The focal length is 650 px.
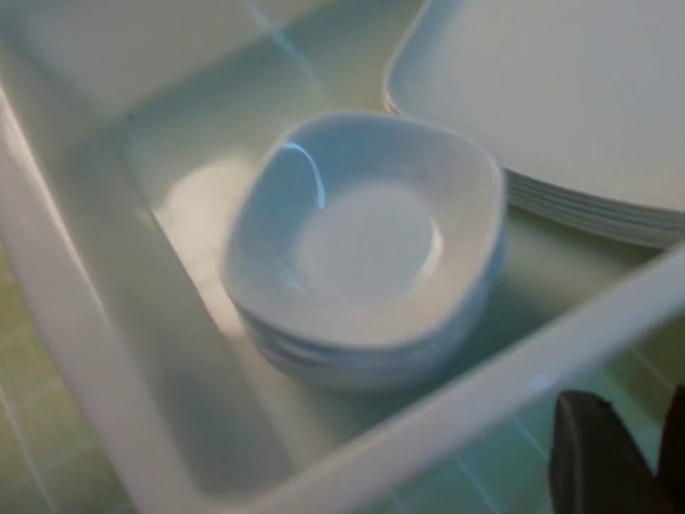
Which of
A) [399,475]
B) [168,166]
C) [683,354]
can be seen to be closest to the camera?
[399,475]

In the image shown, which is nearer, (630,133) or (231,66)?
(630,133)

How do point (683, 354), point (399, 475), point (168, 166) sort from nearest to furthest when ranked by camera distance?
point (399, 475)
point (683, 354)
point (168, 166)

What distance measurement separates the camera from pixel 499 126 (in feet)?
1.180

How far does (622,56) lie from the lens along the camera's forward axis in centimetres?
36.5

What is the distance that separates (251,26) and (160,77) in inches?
2.97

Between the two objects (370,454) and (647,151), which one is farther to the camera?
(647,151)

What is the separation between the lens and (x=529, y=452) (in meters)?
0.318

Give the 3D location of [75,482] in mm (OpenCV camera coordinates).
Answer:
(-142, 121, 360)

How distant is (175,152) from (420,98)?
0.580ft

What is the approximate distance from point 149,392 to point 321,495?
0.075m

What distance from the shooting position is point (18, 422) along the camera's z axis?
0.383 m

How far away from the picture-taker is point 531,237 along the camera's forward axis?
0.351m

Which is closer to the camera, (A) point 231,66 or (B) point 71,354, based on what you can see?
(B) point 71,354

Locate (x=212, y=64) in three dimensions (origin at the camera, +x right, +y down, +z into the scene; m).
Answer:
(-0.093, -0.139, 0.484)

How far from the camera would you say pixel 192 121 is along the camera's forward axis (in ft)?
1.524

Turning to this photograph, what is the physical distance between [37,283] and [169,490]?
102mm

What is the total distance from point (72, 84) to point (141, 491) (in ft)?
1.020

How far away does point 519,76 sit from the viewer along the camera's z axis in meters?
0.376

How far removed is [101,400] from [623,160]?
270mm

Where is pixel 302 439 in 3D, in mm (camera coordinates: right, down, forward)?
(-20, 93, 331)

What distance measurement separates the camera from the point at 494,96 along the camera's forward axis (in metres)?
0.372

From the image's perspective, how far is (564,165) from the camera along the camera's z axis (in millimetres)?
337
